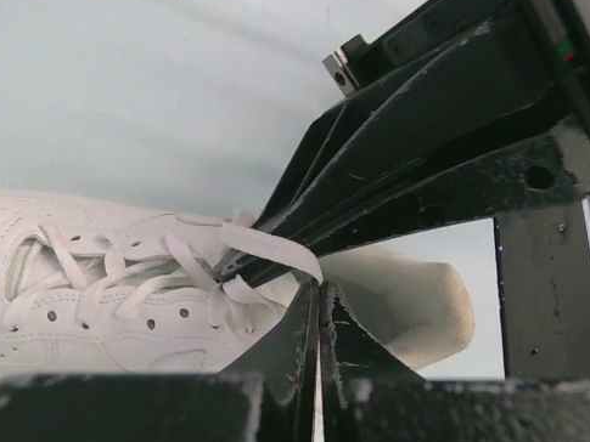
Q1. What's the distance to the surface at (304, 174) from the camera position? Measure in m.
A1. Approx. 0.189 metres.

Q2. Please determine how far apart the surface at (149, 118) and the surface at (443, 41) are. Measure in m.
A2. Approx. 0.232 metres.

Q3. what depth is the surface at (443, 41) at
Measure in m.
A3. Approx. 0.133 metres.

Q4. Measure how far the surface at (73, 41) and the surface at (304, 174) are from each other. Measure in m.
A4. Approx. 0.219 metres.

Q5. depth from camera for the surface at (73, 41)
Measure in m.
A5. Approx. 0.319 metres.

Q6. Find the depth of the surface at (256, 327). Measure in m.
A6. Approx. 0.182 metres.

Q7. Would you say the surface at (496, 245) sits under 0.23 metres away from the camera? True or false?
A7. False.

